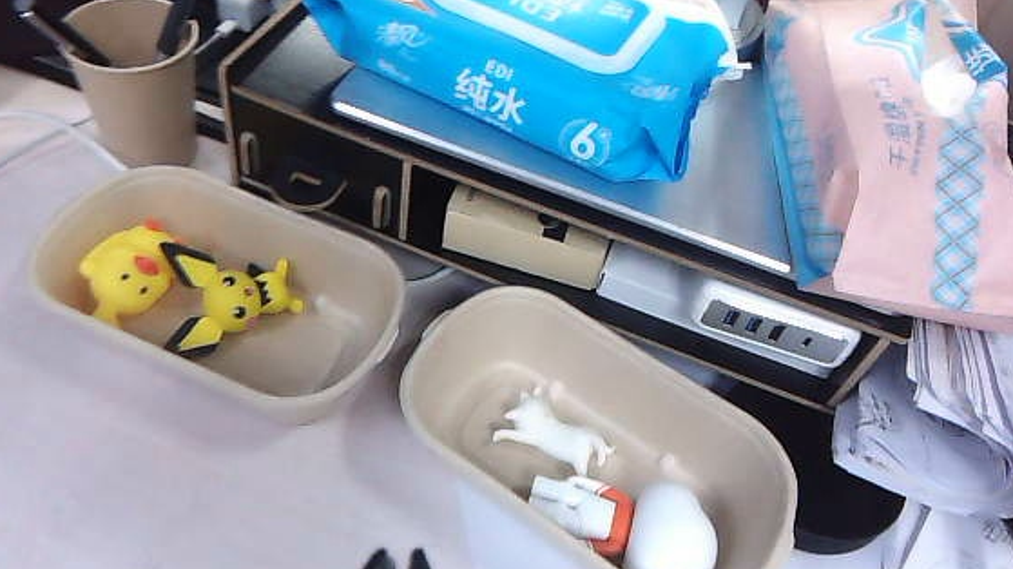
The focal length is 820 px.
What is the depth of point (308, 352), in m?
0.45
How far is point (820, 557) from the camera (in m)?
0.42
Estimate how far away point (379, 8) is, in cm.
40.9
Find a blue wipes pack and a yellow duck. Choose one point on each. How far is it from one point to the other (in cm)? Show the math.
Blue wipes pack: at (566, 48), depth ≈ 40.0 cm
Yellow duck: at (127, 270), depth ≈ 42.9 cm
Difference across the image ≈ 25.0 cm
Depth difference = 42.9 - 40.0 = 2.9 cm
Total distance = √(difference across the image² + depth difference²) = √(25.0² + 2.9²) = 25.2 cm
